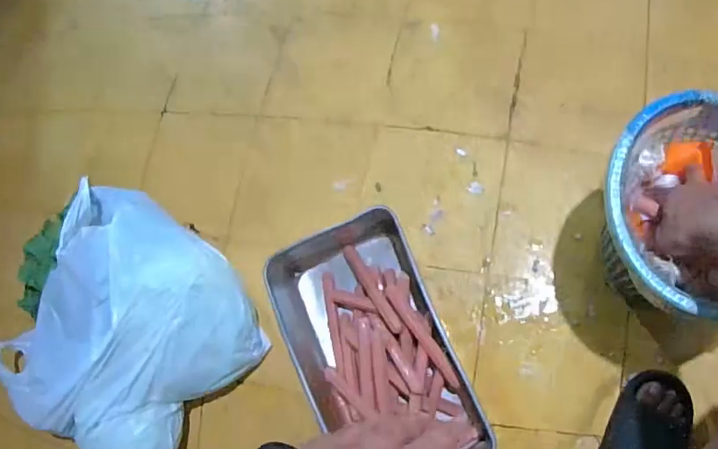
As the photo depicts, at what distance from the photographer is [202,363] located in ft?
2.202

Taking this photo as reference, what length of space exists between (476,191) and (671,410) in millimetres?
402

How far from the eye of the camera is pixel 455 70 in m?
0.797

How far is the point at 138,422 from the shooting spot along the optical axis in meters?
0.645

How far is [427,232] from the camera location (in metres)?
0.755

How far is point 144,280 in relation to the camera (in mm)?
651

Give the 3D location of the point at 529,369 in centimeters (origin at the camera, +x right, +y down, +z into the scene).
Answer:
(22.0, 19.2, 67.5)

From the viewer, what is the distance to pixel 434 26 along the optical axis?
830mm

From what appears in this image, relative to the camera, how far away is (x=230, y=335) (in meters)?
0.680

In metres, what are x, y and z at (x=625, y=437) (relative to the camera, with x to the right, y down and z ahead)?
(0.327, 0.272, 0.591)

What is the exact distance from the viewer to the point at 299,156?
2.716 feet

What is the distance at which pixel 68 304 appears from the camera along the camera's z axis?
2.272 ft

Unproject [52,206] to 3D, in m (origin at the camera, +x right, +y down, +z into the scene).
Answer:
(-0.606, -0.047, 0.932)
